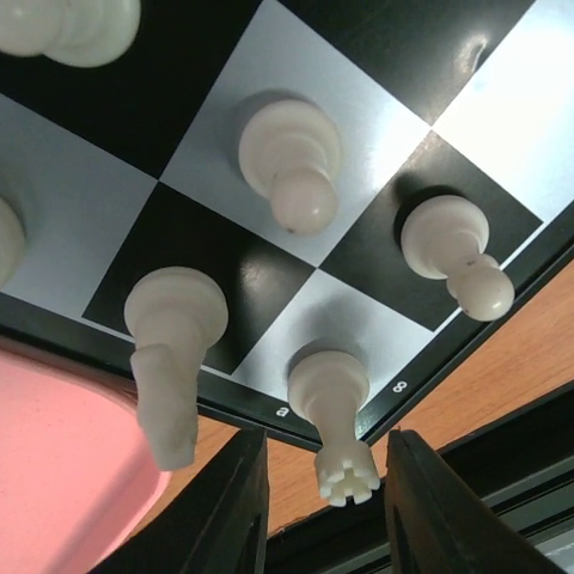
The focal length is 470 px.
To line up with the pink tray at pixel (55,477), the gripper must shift left.
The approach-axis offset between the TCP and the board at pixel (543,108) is 1.1 cm.
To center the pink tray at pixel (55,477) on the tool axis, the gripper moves 7.7 cm to the left and 3.1 cm down.
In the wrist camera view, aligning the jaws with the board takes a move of 3.5 cm to the right and 6.6 cm up.
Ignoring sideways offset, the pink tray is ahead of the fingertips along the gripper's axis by 2.3 cm.
